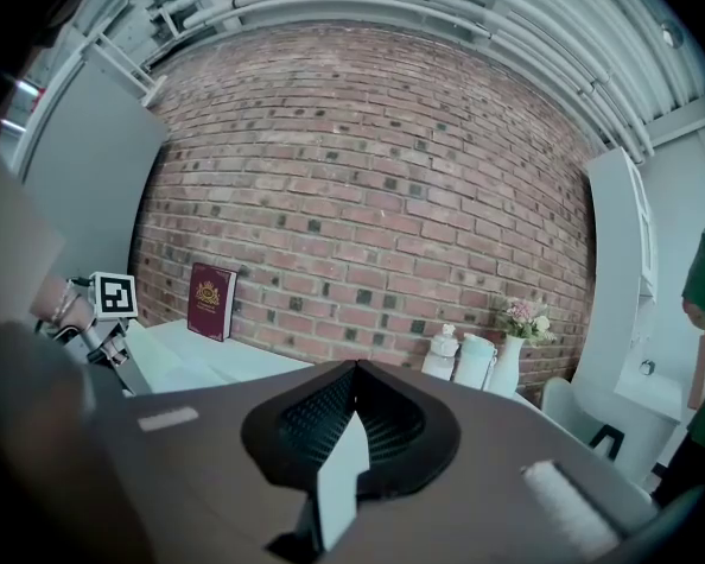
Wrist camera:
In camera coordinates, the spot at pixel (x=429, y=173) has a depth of 485 mm.
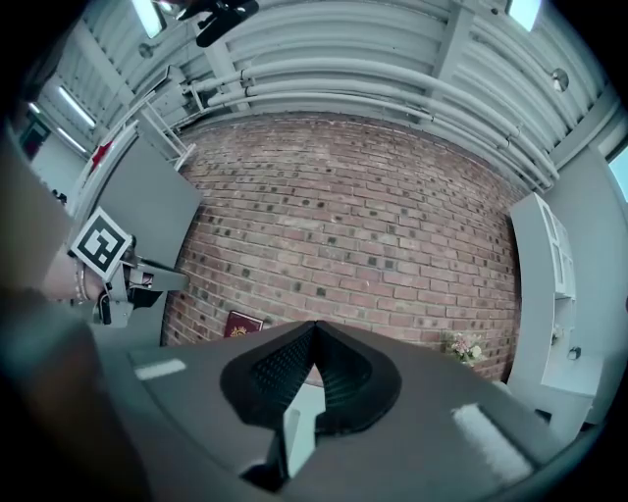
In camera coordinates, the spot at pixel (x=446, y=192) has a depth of 710 mm.
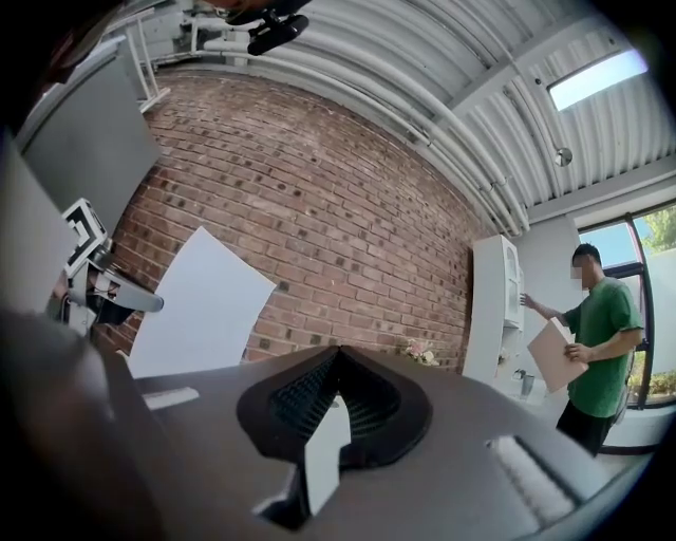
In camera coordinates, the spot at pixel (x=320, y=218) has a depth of 703 mm.
